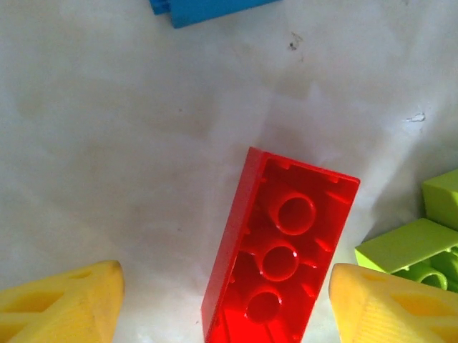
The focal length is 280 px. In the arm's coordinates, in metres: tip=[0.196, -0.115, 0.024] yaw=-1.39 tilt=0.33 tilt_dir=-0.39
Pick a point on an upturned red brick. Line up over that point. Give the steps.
Upturned red brick: at (279, 243)
Spot straight below the gripper: (226, 276)
Offset right in the picture ≈ 0.016 m
Offset up in the picture ≈ 0.013 m
Picture right, in the arm's axes = (cos(yaw), sin(yaw)) = (cos(-1.39), sin(-1.39)) = (0.180, -0.984)
Picture up, in the arm's axes = (-sin(yaw), cos(yaw)) = (0.984, 0.180)
Move = offset right * picture right + offset up * picture up = 0.016 * (0.180, -0.984) + 0.013 * (0.984, 0.180) = (0.016, -0.013) m
Goal = tip + move = (0.196, -0.115) + (0.016, -0.013) = (0.212, -0.128) m
Length of the move = sqrt(0.016^2 + (-0.013)^2) = 0.021 m
Already lined up (within 0.02 m)? 0.021 >= 0.02, so no
